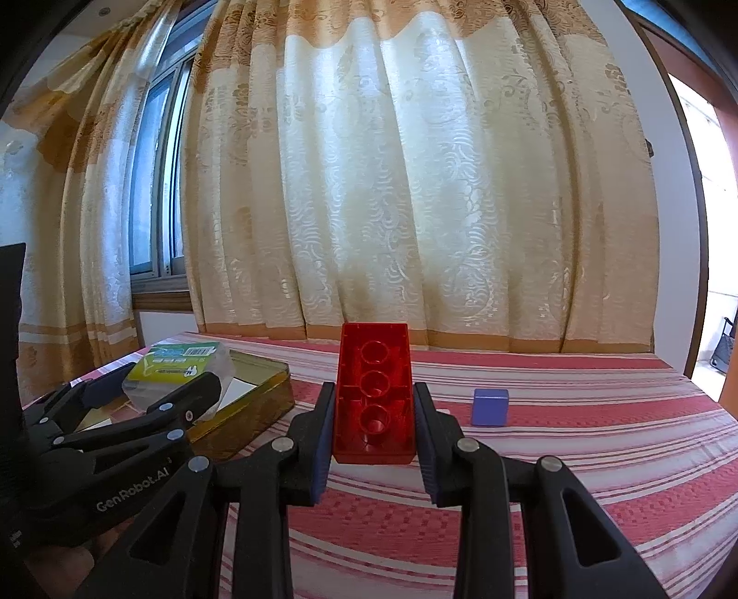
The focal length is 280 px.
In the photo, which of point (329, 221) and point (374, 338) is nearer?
point (374, 338)

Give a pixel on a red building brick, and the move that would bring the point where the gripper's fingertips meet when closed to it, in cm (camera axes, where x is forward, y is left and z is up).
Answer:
(374,392), offset (-1.2, 0.0, 0.5)

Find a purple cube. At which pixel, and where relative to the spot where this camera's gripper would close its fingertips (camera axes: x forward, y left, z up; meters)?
[490,407], offset (0.144, -0.125, -0.059)

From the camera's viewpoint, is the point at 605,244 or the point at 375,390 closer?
the point at 375,390

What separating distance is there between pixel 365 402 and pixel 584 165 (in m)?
0.519

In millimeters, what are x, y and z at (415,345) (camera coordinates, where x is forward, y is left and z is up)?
(523, -81, -52)

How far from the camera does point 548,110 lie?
329mm

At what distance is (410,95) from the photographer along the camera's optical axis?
39.7 cm

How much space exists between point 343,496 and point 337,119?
2.031ft

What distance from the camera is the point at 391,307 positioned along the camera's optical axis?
1.686 feet

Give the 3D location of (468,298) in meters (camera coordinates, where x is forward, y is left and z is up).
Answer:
(0.480, -0.169, 0.033)

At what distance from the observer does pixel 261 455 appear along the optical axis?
69mm

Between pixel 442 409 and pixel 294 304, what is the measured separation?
0.379 m

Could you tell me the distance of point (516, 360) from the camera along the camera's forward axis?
0.446 m

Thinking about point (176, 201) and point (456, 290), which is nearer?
point (456, 290)

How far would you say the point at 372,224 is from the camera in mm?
475

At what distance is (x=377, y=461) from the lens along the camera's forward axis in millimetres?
101

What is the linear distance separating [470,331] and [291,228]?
382 millimetres

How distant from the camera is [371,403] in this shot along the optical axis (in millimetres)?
109
